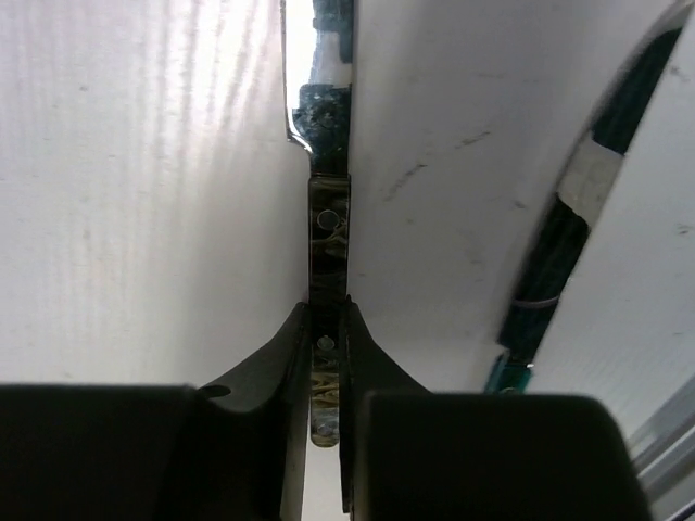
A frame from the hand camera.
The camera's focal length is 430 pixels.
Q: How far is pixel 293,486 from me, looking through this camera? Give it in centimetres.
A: I'd say 8.2 cm.
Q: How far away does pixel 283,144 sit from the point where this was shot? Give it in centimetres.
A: About 12.1 cm from the camera.
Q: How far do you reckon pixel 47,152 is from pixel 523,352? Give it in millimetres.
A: My estimate is 169 mm.
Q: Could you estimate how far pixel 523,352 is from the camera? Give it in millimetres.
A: Estimated at 158 mm.
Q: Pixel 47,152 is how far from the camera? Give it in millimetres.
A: It's about 121 mm away.
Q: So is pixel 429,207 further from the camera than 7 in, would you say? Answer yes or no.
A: No.
